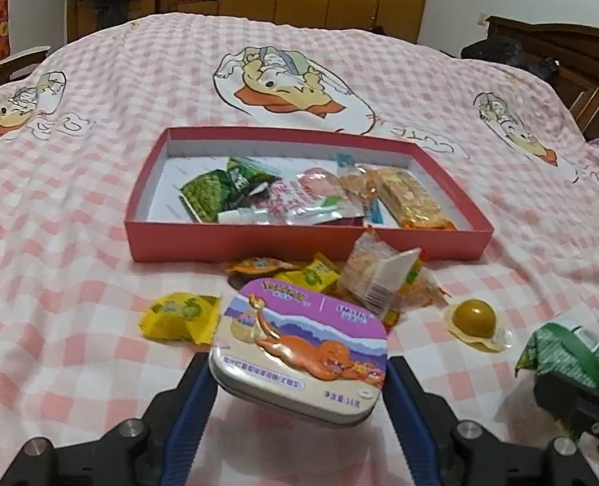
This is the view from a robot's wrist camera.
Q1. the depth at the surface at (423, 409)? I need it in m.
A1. about 0.082 m

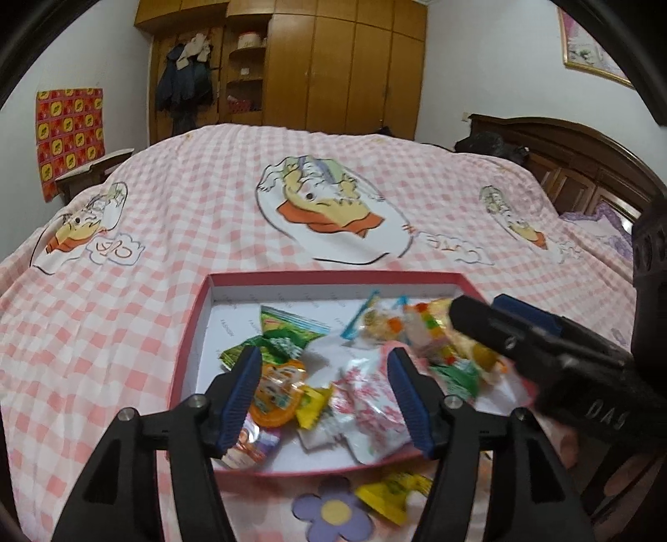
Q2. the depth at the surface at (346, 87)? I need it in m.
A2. about 1.927 m

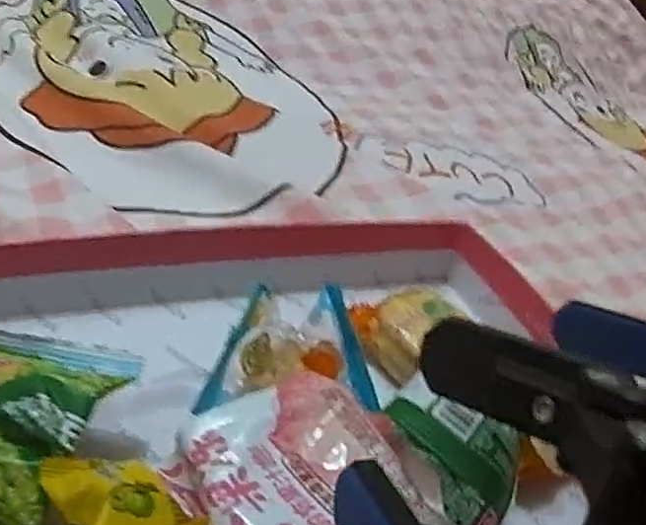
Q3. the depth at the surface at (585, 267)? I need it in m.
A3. about 0.359 m

